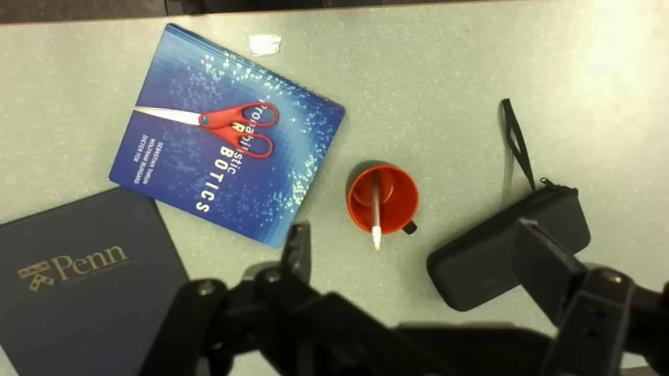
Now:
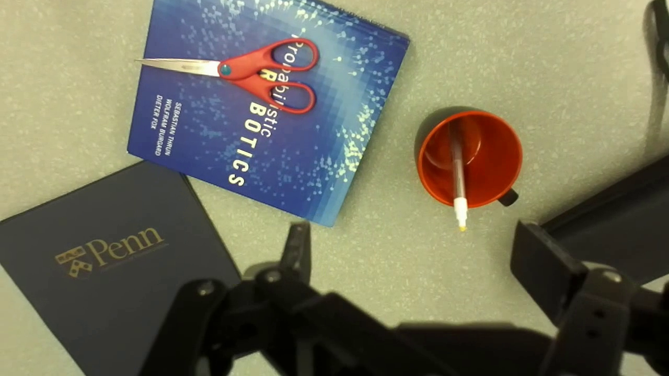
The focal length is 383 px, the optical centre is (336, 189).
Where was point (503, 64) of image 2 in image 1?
[409, 133]
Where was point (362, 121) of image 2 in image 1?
[308, 166]
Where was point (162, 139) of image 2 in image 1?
[142, 170]
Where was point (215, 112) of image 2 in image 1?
[191, 152]
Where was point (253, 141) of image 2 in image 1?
[220, 176]
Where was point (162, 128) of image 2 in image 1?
[143, 161]
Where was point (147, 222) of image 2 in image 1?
[114, 241]
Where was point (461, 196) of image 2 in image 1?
[377, 225]
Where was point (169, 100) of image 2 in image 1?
[153, 139]
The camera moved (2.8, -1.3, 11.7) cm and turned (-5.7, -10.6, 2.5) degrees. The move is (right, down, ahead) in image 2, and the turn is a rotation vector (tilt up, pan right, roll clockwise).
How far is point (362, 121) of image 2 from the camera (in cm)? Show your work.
In image 1: (308, 166)
Lens distortion: small
Corrected for the turn = (308, 166) rotated by (5.7, 10.6, -2.5) degrees = (377, 127)
Shift in x = 377 - 362 = 15 px
Pixels from centre = 377 - 336 = 41 px
Depth = (focal length * move right - pixels from centre * move ahead) / shift = (383 * 2.8 - 41 * 11.7) / 15 = (1072.4 - 479.7) / 15 = 592.7 / 15 = 39.5 cm
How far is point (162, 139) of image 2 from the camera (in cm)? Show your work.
In image 1: (142, 170)
Lens distortion: small
Corrected for the turn = (142, 170) rotated by (5.7, 10.6, -2.5) degrees = (222, 141)
Shift in x = 222 - 162 = 60 px
Pixels from centre = 222 - 336 = -114 px
Depth = (focal length * move right - pixels from centre * move ahead) / shift = (383 * 2.8 - (-114) * 11.7) / 60 = (1072.4 - (-1333.8)) / 60 = 2406.2 / 60 = 40.1 cm
